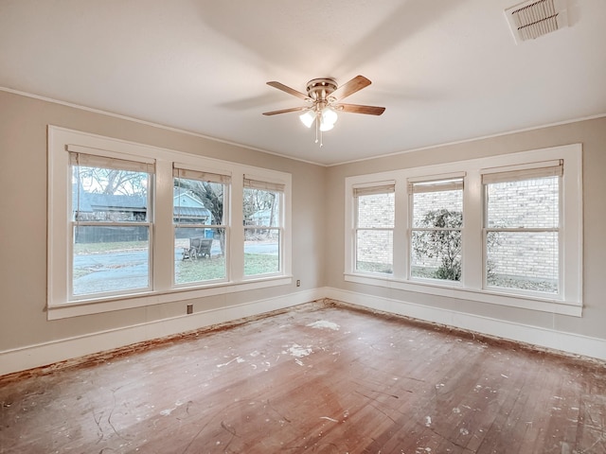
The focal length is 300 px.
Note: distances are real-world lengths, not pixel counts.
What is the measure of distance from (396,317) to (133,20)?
4.69 m

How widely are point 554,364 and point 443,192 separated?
244cm

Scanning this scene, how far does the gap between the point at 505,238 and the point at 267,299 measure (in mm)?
3547

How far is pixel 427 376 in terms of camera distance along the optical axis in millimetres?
2836

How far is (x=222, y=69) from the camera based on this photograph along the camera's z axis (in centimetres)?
241

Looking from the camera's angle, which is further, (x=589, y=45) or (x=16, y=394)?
(x=16, y=394)

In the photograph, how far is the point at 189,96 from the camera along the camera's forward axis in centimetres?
292

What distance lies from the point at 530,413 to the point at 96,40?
4168mm

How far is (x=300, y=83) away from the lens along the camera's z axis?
2656 millimetres

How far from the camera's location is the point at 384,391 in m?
2.57

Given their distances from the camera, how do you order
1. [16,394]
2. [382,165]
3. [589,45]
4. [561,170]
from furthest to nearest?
1. [382,165]
2. [561,170]
3. [16,394]
4. [589,45]

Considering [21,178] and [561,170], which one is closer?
[21,178]

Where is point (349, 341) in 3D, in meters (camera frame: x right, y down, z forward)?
(0.58, 1.43, 3.71)

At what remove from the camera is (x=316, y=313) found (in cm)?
491

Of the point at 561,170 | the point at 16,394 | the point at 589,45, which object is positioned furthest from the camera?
the point at 561,170

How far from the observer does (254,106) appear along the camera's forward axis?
3.13 meters

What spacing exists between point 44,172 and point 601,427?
204 inches

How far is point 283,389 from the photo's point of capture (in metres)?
2.60

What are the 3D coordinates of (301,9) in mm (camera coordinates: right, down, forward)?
(-8, -1280, 1762)

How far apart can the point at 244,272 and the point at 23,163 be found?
9.34 ft

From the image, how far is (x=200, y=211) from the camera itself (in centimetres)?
418

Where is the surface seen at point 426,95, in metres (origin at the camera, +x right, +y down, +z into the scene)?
(1.17, -1.25, 2.82)

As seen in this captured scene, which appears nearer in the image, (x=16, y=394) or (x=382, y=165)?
(x=16, y=394)
